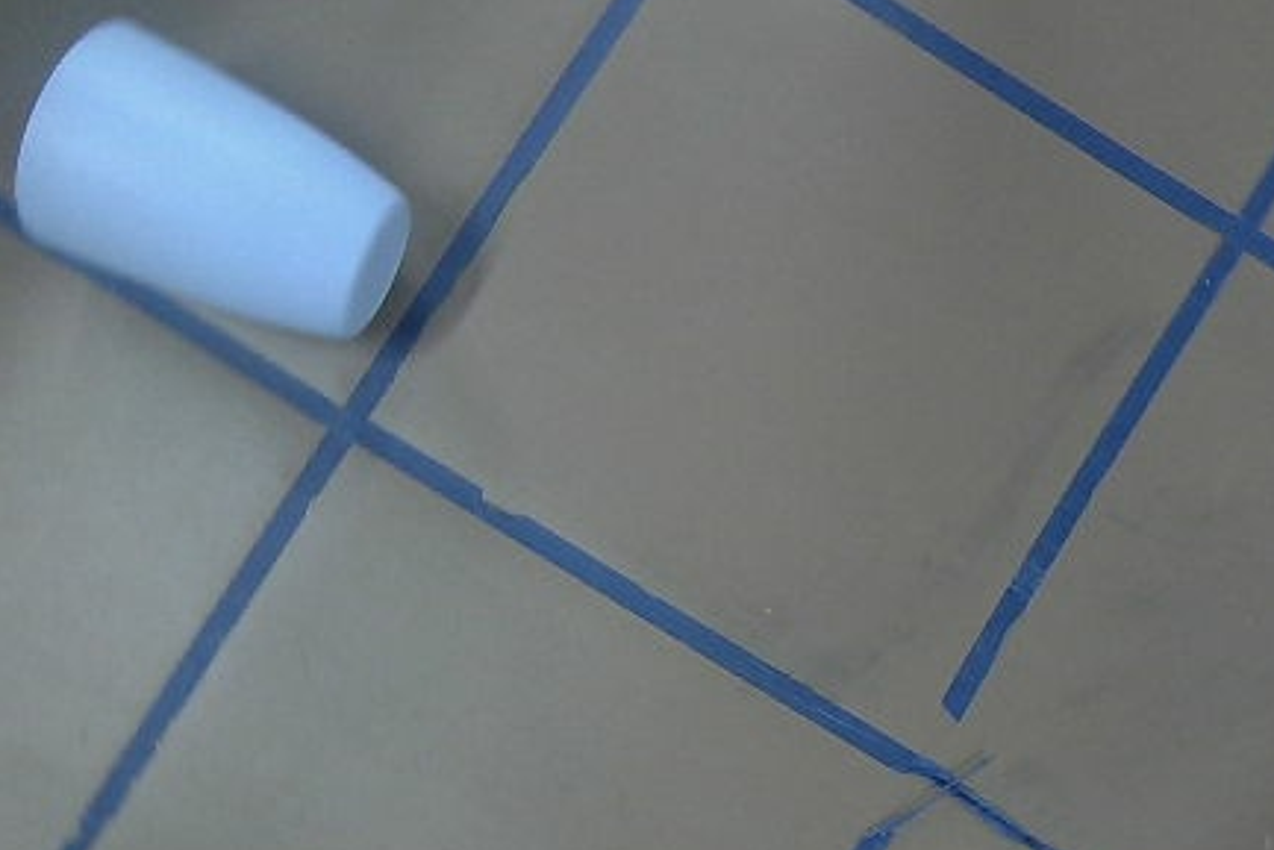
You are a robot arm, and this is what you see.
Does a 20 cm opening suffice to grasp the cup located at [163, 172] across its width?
yes
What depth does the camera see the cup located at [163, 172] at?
16.9 in or so.
